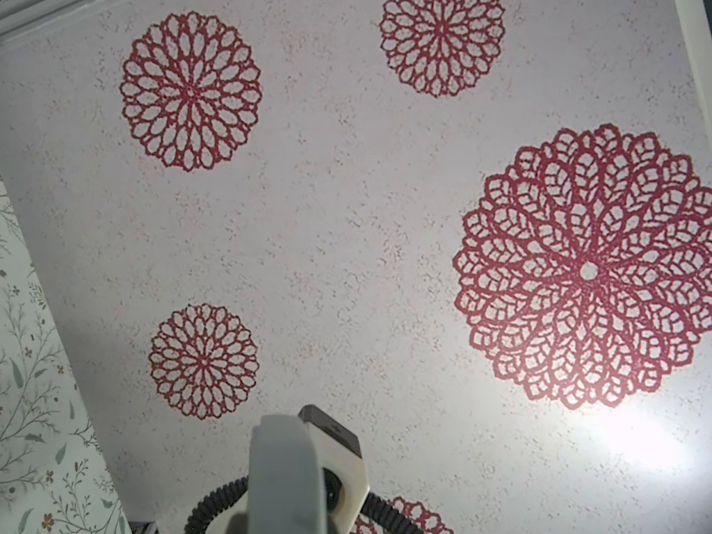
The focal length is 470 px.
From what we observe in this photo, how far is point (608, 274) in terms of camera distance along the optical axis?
742 millimetres

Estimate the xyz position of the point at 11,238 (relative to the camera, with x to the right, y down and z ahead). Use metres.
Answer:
(-0.443, -0.034, 0.543)

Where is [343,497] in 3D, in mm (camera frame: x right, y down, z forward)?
(-6, 82, 177)

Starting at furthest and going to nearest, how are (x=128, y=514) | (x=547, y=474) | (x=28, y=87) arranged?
(x=547, y=474) > (x=128, y=514) > (x=28, y=87)

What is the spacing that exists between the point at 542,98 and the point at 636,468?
21.35 inches

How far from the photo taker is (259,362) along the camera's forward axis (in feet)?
2.28

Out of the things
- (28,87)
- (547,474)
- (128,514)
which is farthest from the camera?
(547,474)

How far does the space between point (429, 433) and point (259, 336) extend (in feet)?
0.97

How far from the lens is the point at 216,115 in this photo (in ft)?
2.13

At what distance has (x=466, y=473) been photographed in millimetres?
754

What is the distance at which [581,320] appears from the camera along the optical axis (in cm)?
74.6

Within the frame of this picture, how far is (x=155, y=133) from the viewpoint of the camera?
0.64m

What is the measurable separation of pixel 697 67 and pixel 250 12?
24.51 inches

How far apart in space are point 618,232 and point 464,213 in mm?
223

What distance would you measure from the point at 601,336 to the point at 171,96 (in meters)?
0.71

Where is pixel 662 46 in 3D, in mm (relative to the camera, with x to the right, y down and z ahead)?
(410, -282, 711)

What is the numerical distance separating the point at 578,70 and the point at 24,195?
80.7 centimetres

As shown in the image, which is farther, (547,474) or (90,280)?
(547,474)

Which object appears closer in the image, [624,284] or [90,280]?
[90,280]

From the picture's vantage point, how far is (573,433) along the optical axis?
0.77 meters

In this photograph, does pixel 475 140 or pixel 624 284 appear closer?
pixel 475 140

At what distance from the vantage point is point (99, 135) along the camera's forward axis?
24.87 inches

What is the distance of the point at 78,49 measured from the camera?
61.6cm
